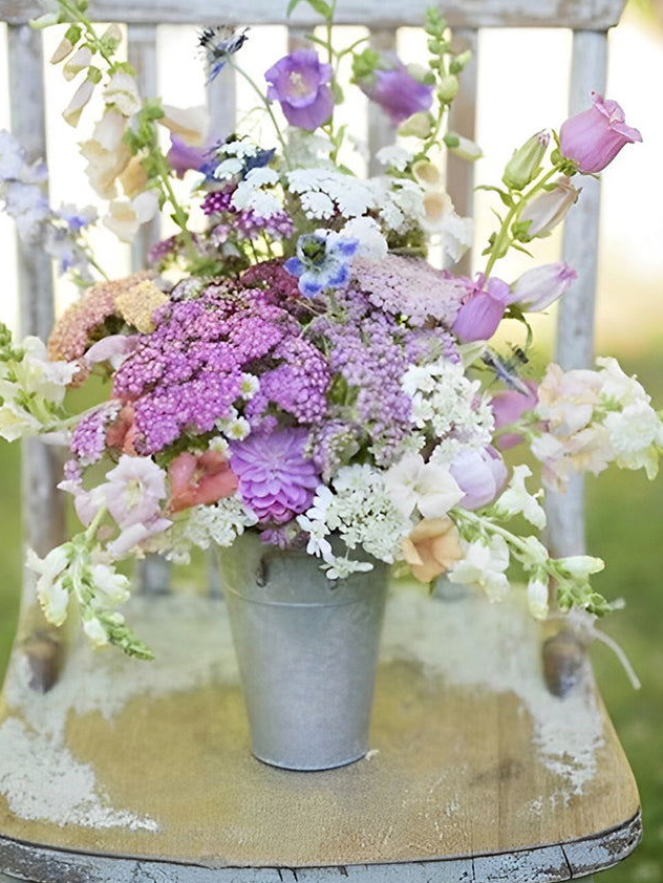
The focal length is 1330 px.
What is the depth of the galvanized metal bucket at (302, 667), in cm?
97.6
